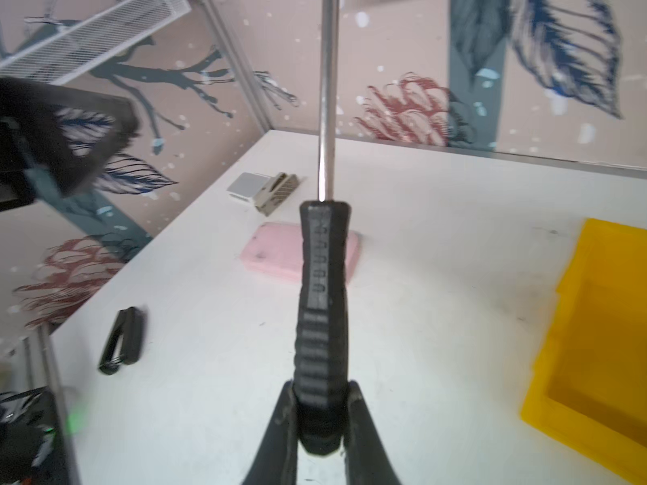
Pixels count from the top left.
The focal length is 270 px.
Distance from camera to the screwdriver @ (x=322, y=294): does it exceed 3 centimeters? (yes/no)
yes

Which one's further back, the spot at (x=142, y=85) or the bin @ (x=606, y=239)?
the spot at (x=142, y=85)

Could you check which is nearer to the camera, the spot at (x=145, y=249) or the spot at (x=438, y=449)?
the spot at (x=438, y=449)

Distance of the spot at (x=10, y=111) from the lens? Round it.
16 centimeters

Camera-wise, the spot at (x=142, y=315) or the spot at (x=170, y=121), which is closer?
the spot at (x=142, y=315)

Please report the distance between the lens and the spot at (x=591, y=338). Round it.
27 centimeters

